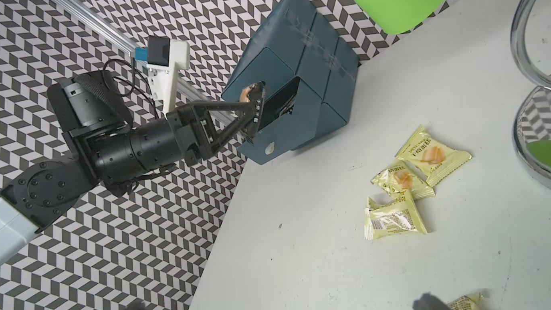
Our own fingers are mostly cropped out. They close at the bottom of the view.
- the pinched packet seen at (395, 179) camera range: 351 millimetres
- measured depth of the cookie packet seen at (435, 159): 330 millimetres
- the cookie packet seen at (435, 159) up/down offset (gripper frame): down 65 millimetres
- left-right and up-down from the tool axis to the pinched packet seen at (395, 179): right 169 millimetres, down 97 millimetres
